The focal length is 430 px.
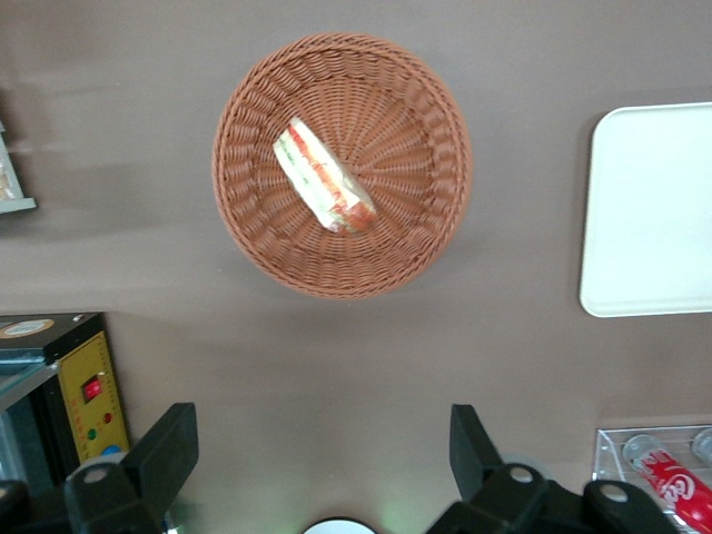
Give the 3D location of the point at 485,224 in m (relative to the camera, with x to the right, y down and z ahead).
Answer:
(0.163, -0.063, 0.555)

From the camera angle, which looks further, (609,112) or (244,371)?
(244,371)

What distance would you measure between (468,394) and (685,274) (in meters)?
0.329

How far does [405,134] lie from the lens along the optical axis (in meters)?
0.516

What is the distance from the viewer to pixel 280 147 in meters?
0.498

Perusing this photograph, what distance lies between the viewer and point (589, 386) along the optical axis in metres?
0.616

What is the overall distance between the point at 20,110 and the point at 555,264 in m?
0.700

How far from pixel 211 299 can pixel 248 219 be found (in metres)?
0.135

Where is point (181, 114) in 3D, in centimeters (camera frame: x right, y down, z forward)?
(-21.6, -19.4, 52.4)

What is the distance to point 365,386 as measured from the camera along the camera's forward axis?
0.620 meters

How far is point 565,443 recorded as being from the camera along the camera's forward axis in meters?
0.642

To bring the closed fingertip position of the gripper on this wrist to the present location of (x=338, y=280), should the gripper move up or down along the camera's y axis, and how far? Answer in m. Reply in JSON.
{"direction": "up", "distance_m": 0.042}

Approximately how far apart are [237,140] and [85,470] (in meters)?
0.448

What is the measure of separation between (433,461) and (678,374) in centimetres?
37.1

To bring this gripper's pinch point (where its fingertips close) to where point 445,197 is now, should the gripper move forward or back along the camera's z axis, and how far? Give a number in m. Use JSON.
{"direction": "forward", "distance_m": 0.346}

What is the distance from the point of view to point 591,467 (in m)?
0.652

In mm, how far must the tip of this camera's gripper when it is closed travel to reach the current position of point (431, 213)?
397

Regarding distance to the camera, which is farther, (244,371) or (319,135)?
(244,371)

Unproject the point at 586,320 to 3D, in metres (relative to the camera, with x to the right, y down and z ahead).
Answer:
(0.312, 0.066, 0.589)

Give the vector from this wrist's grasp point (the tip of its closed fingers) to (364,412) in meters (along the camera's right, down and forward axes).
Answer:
(0.020, 0.152, 0.468)

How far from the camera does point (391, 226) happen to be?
0.545 meters

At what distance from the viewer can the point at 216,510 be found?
0.681 metres

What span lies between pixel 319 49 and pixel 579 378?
0.549 metres

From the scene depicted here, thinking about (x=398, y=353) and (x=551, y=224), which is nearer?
(x=551, y=224)

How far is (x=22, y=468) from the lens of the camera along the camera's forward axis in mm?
485
